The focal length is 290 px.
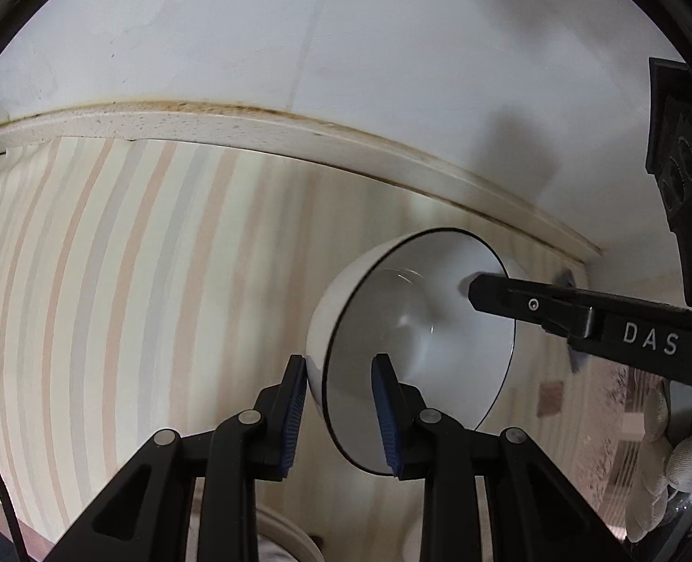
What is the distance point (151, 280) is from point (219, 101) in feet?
0.541

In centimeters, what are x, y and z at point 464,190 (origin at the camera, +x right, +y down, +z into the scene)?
(13.1, -10.0, 28.6)

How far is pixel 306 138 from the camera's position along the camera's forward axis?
0.234 metres

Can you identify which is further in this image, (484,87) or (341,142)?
(341,142)

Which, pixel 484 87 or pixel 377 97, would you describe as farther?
pixel 377 97

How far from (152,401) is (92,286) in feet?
0.344

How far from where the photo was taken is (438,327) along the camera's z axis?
156 millimetres

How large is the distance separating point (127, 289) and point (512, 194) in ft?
1.334

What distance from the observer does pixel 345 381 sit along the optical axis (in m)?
0.135

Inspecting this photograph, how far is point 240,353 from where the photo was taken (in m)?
0.199

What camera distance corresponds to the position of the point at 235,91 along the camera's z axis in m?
0.189

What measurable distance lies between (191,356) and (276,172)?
169 mm

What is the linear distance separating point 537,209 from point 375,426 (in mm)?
343

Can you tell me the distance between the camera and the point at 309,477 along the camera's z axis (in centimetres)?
19.5

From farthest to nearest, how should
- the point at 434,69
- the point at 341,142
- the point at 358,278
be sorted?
the point at 341,142 > the point at 434,69 > the point at 358,278

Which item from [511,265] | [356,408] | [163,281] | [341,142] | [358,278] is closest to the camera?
[358,278]

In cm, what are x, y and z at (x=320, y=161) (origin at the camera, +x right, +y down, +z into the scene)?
(-2.4, -11.6, 25.8)

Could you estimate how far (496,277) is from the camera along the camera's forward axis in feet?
0.456

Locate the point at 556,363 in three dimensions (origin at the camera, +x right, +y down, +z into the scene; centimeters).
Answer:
(31.1, 11.9, 32.5)

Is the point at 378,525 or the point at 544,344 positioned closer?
the point at 378,525

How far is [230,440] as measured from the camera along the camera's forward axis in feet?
0.201

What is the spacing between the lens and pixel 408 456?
6.5 cm

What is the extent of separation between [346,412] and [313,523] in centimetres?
16.7
